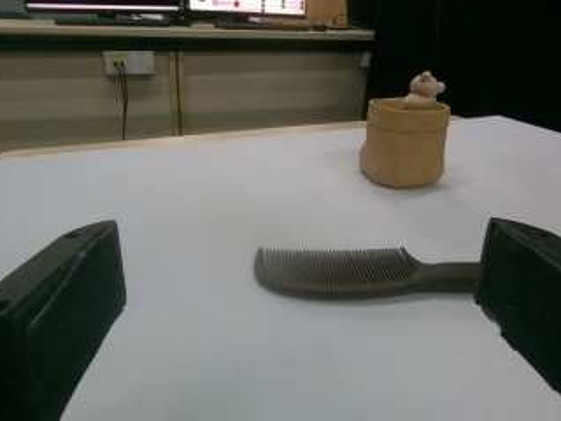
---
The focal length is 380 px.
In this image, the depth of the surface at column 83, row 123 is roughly 1356 mm.
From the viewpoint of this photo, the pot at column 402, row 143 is 363 mm away.
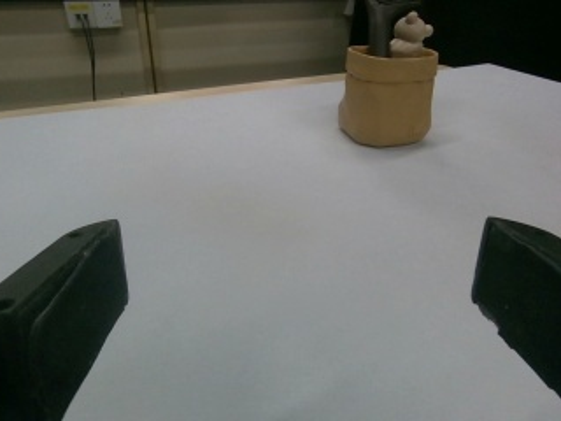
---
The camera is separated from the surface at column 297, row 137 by 360 mm.
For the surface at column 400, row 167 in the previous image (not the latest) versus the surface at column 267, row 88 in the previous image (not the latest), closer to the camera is the surface at column 400, row 167 in the previous image (not the latest).
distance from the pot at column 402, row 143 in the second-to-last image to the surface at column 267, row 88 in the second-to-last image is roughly 1394 mm
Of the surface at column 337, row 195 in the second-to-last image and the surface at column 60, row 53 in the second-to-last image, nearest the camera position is the surface at column 337, row 195 in the second-to-last image.
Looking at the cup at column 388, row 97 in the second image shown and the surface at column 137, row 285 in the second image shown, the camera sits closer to the surface at column 137, row 285 in the second image shown.
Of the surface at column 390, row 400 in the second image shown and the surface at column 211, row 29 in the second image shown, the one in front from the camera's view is the surface at column 390, row 400 in the second image shown.
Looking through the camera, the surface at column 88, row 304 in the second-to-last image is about 74 mm away.
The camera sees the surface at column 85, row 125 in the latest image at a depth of 357 mm.
